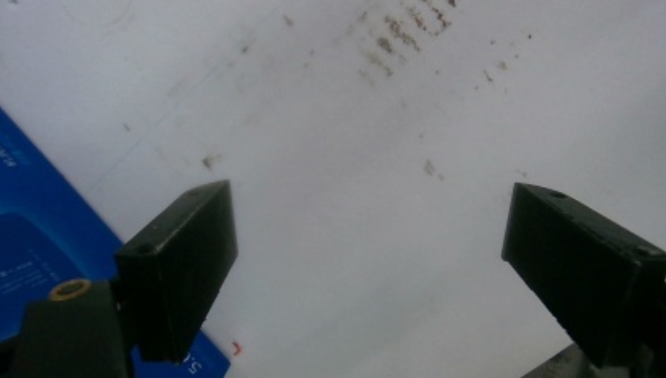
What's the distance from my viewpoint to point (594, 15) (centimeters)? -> Around 20.2cm.
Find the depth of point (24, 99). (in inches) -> Somewhere near 9.0in.
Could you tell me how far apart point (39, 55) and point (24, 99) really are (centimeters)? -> Roughly 3.0cm in a straight line.
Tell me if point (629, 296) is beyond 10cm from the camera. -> Nope
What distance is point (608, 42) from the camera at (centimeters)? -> The camera is 20.4cm from point (608, 42).
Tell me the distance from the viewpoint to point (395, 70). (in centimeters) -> Looks like 21.3cm.
